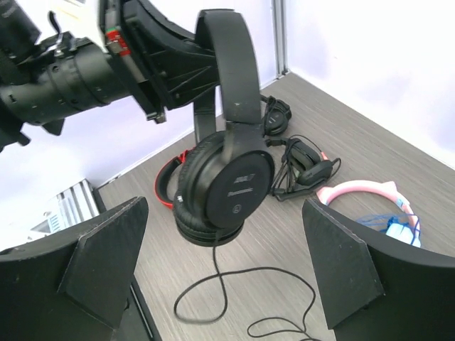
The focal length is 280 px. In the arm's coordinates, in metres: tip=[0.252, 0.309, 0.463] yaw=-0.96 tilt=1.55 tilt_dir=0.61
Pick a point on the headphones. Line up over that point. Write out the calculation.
Headphones: pixel (228, 170)
Where the gripper would land: (274, 334)
Gap right in the image ≈ 0.001 m
Gap up in the image ≈ 0.028 m
Image right, in the arm's axes = (cos(yaw), sin(yaw)) = (cos(-0.96), sin(-0.96)) = (0.574, -0.819)
Image up, in the arm's axes = (-sin(yaw), cos(yaw)) = (0.819, 0.574)
Move = gap right × image right + gap up × image up = 0.001 × (0.574, -0.819) + 0.028 × (0.819, 0.574) = (0.024, 0.015) m
Goal = tip + move = (0.252, 0.309) + (0.024, 0.015) = (0.276, 0.324) m
Distance to move = √(0.024² + 0.015²) = 0.028 m
Lined up to begin with (within 0.02 m)? 0.028 ≥ 0.02, so no
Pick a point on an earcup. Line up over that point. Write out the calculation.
Earcup: pixel (193, 230)
Where the gripper would land: (274, 334)
Gap right in the image ≈ -0.041 m
Gap up in the image ≈ 0.026 m
Image right, in the arm's axes = (cos(yaw), sin(yaw)) = (cos(-0.96), sin(-0.96)) = (0.574, -0.819)
Image up, in the arm's axes = (-sin(yaw), cos(yaw)) = (0.819, 0.574)
Move = gap right × image right + gap up × image up = -0.041 × (0.574, -0.819) + 0.026 × (0.819, 0.574) = (-0.002, 0.049) m
Goal = tip + move = (0.252, 0.309) + (-0.002, 0.049) = (0.250, 0.358) m
Distance to move = √((-0.002)² + 0.049²) = 0.049 m
Lined up to begin with (within 0.02 m)? 0.049 ≥ 0.02, so no
